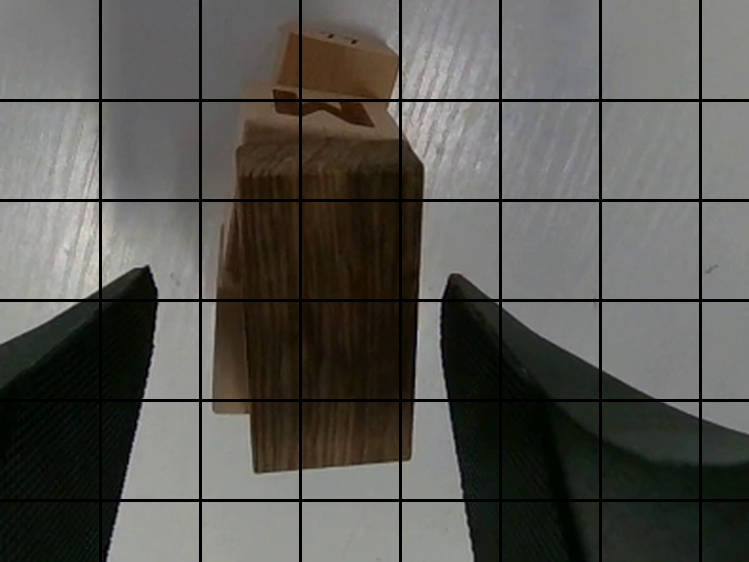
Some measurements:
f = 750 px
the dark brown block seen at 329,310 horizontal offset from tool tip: Right by 7 millimeters
